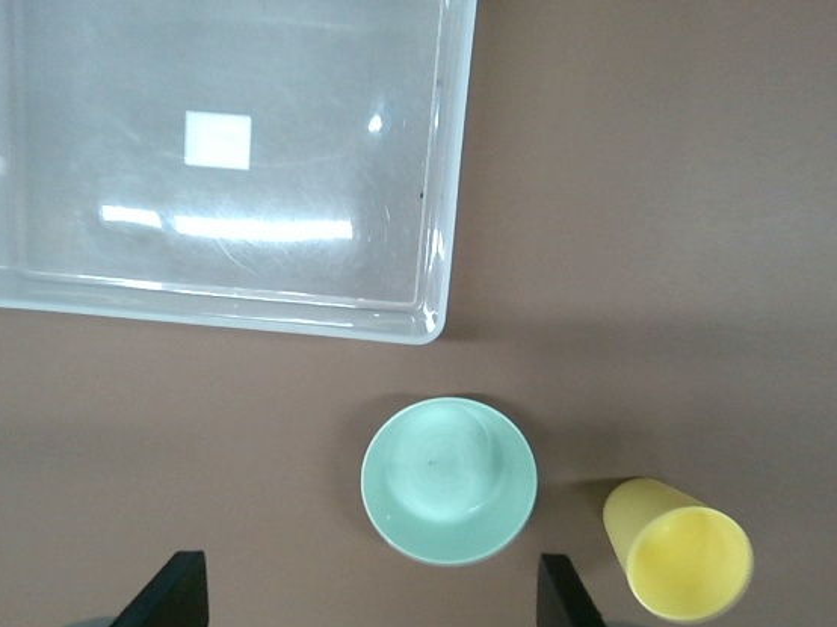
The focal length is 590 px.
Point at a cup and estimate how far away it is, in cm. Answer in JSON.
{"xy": [683, 555], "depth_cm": 41.3}
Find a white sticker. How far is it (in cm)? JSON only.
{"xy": [216, 136], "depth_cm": 40.6}
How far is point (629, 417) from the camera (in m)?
0.435
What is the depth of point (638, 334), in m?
0.424
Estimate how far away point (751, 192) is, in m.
0.406
